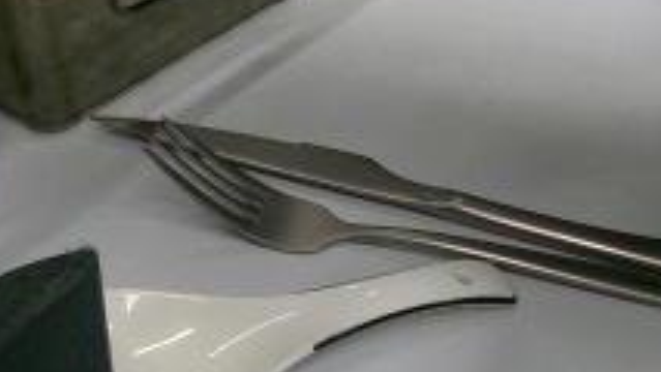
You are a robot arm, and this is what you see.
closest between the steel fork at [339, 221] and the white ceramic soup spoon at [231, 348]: the white ceramic soup spoon
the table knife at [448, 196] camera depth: 0.224 meters
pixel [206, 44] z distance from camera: 0.288 meters
